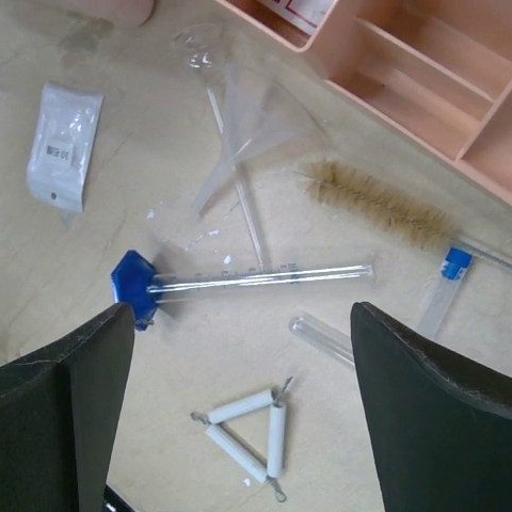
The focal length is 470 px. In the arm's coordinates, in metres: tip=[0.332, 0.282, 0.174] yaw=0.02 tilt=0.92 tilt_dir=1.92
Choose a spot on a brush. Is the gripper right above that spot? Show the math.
Brush: pixel (342, 187)
Where the gripper would land: (342, 275)
Error right in the picture ≈ 0.000 m
Error up in the picture ≈ 0.056 m
Picture right, in the arm's axes = (cos(yaw), sin(yaw)) = (cos(0.02), sin(0.02)) = (1.000, 0.020)
Picture up, in the arm's axes = (-sin(yaw), cos(yaw)) = (-0.020, 1.000)
Move = error right * picture right + error up * picture up = 0.000 * (1.000, 0.020) + 0.056 * (-0.020, 1.000) = (-0.001, 0.056) m
New position = tip + move = (0.332, 0.282) + (-0.001, 0.056) = (0.331, 0.338) m
Distance to move = sqrt((-0.001)^2 + 0.056^2) = 0.056 m
Lined up (within 0.02 m)? 0.056 >= 0.02, so no
